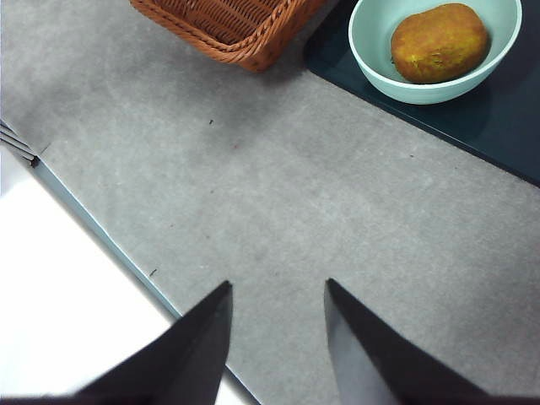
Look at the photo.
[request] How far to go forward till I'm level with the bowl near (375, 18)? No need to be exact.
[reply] 25 cm.
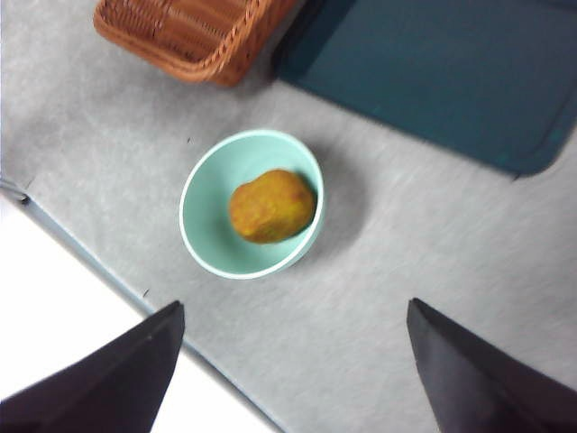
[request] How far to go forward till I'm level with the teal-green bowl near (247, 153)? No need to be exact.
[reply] 23 cm.
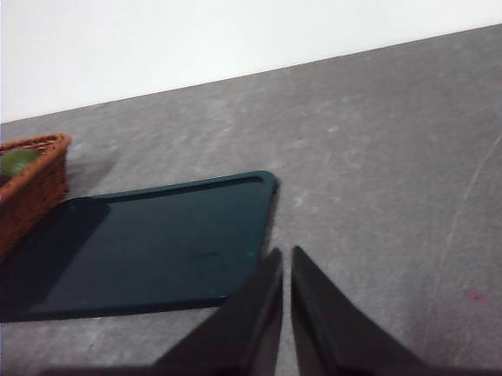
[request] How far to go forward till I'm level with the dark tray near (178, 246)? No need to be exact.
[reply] 19 cm.
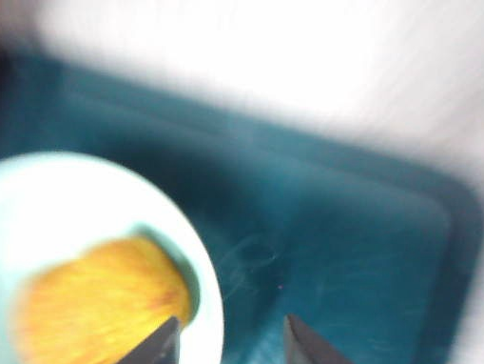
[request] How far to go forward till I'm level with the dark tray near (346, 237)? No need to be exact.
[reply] 8 cm.
